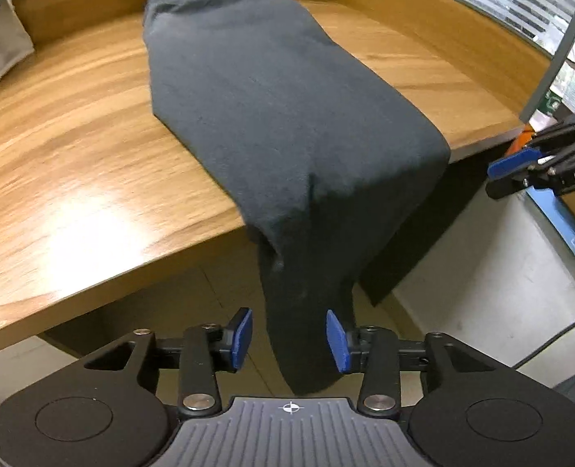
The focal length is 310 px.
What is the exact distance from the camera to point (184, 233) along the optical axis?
0.18 m

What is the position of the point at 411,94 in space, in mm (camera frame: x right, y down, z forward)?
(154, -175, 335)

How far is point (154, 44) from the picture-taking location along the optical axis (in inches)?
11.87

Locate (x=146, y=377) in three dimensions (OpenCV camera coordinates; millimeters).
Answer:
(-38, 38, 70)

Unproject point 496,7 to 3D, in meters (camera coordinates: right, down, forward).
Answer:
(0.370, -0.404, 0.337)

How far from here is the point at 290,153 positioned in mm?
210

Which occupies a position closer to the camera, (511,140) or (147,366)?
(147,366)

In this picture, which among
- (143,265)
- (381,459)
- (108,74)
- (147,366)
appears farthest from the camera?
(108,74)

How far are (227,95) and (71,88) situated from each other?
198 millimetres

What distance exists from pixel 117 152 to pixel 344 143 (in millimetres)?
175

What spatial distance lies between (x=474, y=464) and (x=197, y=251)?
171 millimetres

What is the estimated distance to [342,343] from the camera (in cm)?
9.8

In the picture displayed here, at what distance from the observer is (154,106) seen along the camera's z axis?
0.24 m

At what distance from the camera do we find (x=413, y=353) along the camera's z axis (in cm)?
8.5

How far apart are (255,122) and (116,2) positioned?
49.8 cm

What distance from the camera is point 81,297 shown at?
14.7cm

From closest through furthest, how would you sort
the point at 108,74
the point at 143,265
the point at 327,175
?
the point at 143,265 < the point at 327,175 < the point at 108,74

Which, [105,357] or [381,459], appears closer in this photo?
[381,459]

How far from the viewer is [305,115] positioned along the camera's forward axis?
23.7 centimetres

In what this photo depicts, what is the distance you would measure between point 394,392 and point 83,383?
0.07m

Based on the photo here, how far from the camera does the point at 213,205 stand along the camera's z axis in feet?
0.62

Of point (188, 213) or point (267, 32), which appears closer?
point (188, 213)

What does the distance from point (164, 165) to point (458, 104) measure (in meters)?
0.39
